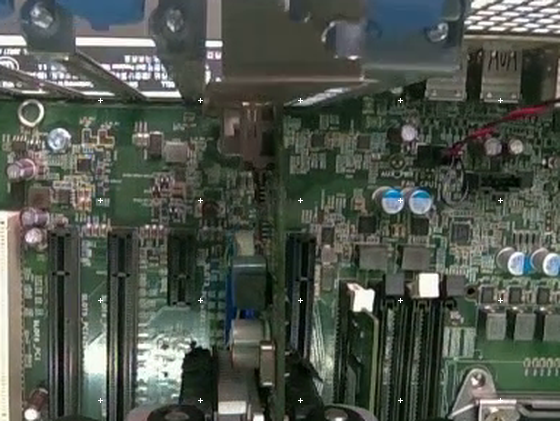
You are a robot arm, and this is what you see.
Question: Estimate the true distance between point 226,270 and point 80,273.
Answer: 51 mm

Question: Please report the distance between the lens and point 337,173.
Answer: 203 mm

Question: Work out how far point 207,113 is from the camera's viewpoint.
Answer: 194 mm

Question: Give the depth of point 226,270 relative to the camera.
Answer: 202 mm

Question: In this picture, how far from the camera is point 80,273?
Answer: 195 mm

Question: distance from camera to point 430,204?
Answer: 199 mm

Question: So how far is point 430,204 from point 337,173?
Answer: 33 mm

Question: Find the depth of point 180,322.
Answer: 202 mm

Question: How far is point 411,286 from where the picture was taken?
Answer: 201 mm

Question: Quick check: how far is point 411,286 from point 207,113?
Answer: 91 mm

